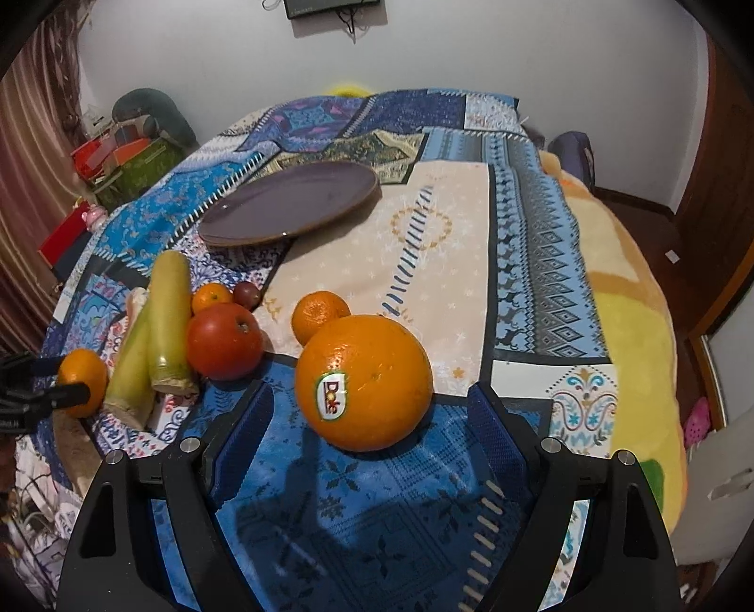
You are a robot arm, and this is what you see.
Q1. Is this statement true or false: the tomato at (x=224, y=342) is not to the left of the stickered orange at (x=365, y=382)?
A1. false

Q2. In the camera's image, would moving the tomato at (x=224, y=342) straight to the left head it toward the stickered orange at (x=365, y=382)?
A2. no

